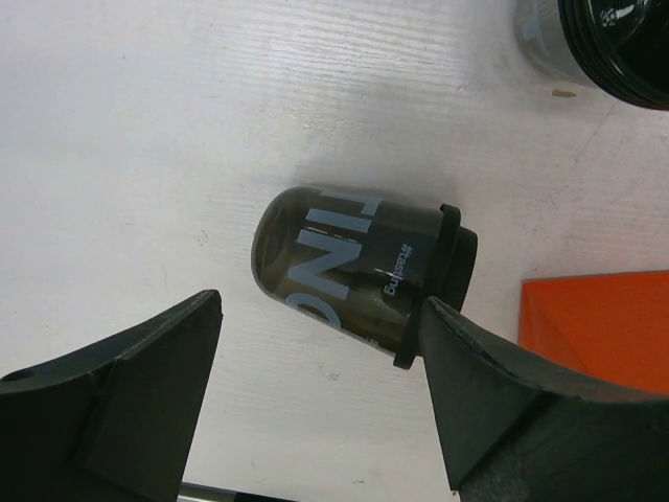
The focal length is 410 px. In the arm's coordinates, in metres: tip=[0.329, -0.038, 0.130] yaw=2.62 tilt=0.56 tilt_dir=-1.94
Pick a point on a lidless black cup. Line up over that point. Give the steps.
Lidless black cup: at (356, 260)
Spot straight below the gripper: (328, 272)
Gap right in the picture ≈ 0.013 m
Gap up in the picture ≈ 0.006 m
Picture right, in the arm's axes = (cos(yaw), sin(yaw)) = (cos(2.62), sin(2.62)) = (-0.867, 0.498)
Picture up, in the arm's axes = (-sin(yaw), cos(yaw)) = (-0.498, -0.867)
Move = gap right * picture right + gap up * picture up = 0.013 * (-0.867, 0.498) + 0.006 * (-0.498, -0.867) = (-0.014, 0.001) m
New position = tip + move = (0.329, -0.038) + (-0.014, 0.001) = (0.315, -0.037) m
Distance to move = sqrt((-0.014)^2 + 0.001^2) = 0.014 m
Already lined up (within 0.02 m)? 0.014 < 0.02, so yes
